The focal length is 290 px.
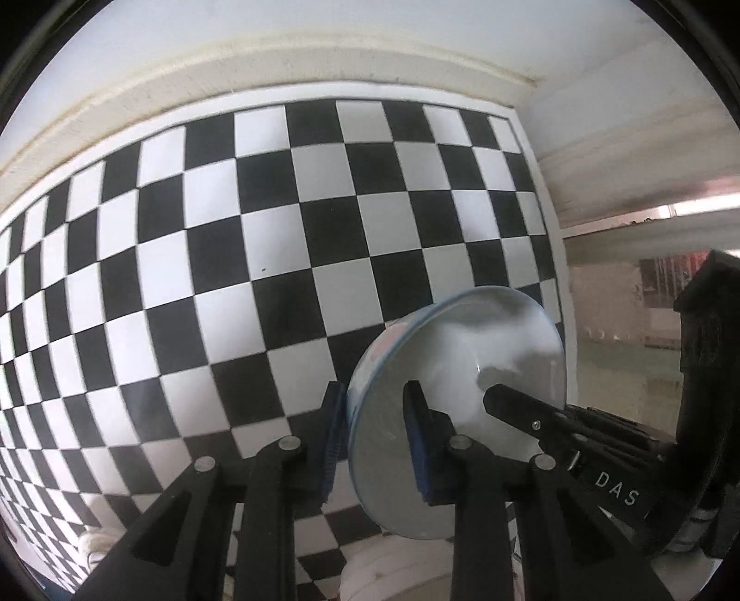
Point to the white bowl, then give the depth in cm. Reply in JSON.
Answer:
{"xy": [463, 384], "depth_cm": 14.9}

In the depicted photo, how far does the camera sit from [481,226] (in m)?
0.209

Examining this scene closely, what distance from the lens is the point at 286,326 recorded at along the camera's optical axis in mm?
167

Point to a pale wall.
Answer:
(370,46)

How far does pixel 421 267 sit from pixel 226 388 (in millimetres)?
151

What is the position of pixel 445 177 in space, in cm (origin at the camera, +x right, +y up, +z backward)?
(5.7, 10.5, -19.9)

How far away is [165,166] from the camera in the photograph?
137 mm

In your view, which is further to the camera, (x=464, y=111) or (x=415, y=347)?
(x=464, y=111)

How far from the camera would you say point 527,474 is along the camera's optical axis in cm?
6.3

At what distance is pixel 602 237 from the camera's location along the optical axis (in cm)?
23.1

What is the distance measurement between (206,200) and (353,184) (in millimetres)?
98

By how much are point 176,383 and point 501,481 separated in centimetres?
17.8

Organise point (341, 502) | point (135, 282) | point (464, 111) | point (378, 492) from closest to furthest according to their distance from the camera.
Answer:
point (378, 492) → point (135, 282) → point (341, 502) → point (464, 111)

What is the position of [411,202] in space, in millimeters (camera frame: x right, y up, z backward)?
(28, 78, -190)

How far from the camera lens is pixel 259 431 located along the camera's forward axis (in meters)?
0.161

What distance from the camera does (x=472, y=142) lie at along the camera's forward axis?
208 mm

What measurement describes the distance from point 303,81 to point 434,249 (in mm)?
169

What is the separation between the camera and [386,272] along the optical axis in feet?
0.608

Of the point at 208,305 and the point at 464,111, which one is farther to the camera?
the point at 464,111
